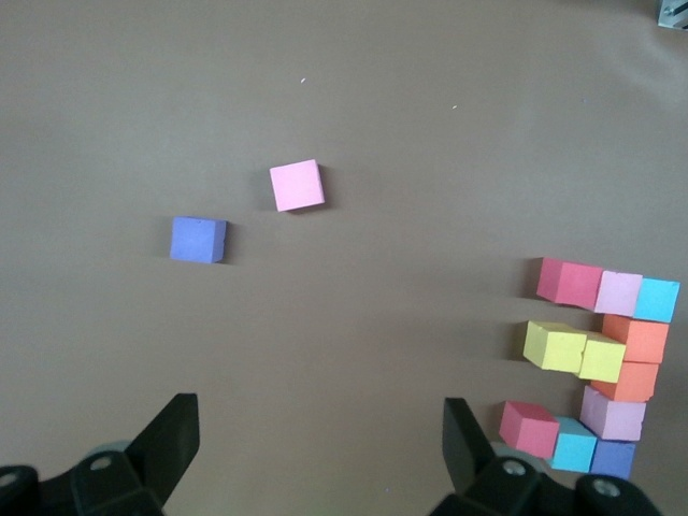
Which would the camera see as farther away: the surface at (27,469) or the surface at (375,313)? The surface at (375,313)
Depth to the surface at (57,414), please. 66.3 centimetres
What's the range from the camera to the surface at (352,378)? 66.9 centimetres
What distance separates the surface at (558,463) from the surface at (485,352)? 19.7 centimetres
